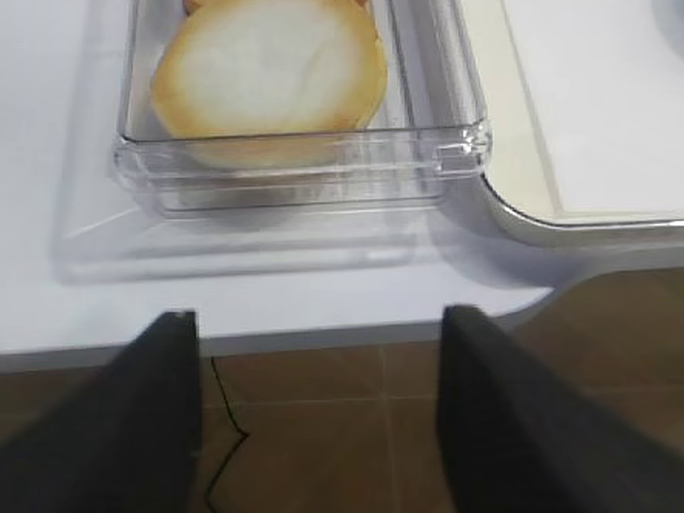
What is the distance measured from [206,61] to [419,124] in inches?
3.87

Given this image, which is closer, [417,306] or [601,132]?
[417,306]

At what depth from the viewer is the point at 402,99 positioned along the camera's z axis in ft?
1.125

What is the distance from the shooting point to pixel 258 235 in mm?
304

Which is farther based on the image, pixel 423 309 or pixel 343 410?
pixel 343 410

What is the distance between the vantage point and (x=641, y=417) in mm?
1227

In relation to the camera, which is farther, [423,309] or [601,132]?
[601,132]

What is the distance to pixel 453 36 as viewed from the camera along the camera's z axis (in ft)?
1.009

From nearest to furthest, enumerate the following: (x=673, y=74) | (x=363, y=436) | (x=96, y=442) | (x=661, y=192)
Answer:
(x=96, y=442) → (x=661, y=192) → (x=673, y=74) → (x=363, y=436)

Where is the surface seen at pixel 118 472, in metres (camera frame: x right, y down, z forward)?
(-0.023, 0.022, 0.077)

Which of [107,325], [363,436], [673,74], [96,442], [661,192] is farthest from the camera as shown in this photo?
[363,436]

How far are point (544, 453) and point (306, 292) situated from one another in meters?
0.217

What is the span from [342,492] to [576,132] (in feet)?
3.030

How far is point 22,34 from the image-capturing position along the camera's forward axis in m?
0.360

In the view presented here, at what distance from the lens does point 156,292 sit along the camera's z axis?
0.290 metres

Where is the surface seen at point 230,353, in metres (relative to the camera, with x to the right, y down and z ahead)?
(-0.043, 0.037, 0.291)

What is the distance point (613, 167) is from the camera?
0.325 m

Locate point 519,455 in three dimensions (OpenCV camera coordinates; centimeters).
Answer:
(1.9, 2.1, 8.4)

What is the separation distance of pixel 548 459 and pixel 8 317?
253 mm

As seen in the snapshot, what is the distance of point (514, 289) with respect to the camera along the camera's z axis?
11.66 inches

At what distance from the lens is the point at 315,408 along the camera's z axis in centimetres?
122.5

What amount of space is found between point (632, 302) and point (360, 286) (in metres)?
1.150

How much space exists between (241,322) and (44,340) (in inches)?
2.86
